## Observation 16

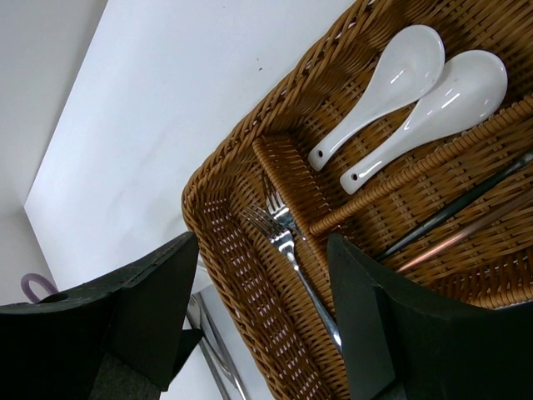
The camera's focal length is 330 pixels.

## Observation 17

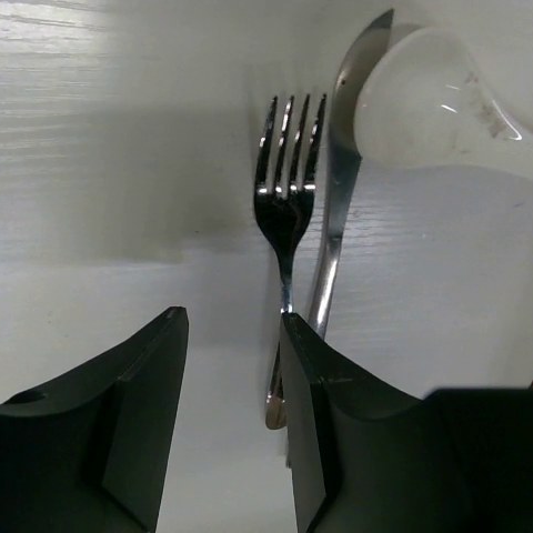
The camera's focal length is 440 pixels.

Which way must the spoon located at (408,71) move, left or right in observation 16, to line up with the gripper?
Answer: Left.
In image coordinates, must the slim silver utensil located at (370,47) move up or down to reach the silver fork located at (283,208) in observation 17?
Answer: Down.
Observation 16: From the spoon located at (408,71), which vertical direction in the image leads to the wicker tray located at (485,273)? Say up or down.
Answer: Down.
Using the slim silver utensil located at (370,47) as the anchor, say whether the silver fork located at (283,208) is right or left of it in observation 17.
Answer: Left.
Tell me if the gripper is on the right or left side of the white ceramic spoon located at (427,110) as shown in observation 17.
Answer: Left.
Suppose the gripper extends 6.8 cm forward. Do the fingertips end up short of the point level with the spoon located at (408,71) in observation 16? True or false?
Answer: True.
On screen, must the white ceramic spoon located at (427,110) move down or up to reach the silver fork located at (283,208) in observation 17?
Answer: Down.
